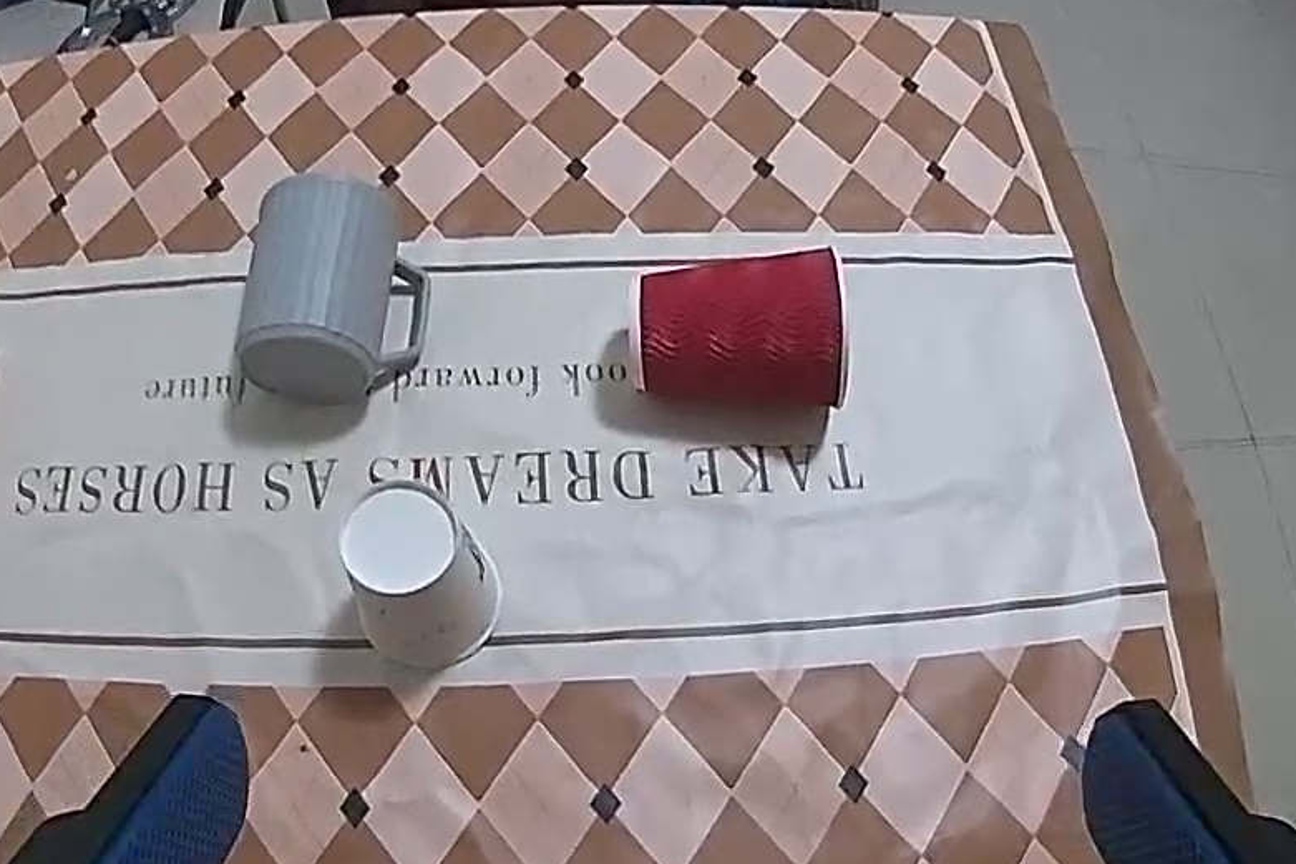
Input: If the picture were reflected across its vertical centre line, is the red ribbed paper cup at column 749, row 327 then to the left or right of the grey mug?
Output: left
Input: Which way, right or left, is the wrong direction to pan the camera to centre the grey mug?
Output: right
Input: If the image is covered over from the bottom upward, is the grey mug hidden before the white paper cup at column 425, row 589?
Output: no
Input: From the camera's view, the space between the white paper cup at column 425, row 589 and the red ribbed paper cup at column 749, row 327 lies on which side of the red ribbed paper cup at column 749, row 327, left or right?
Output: left
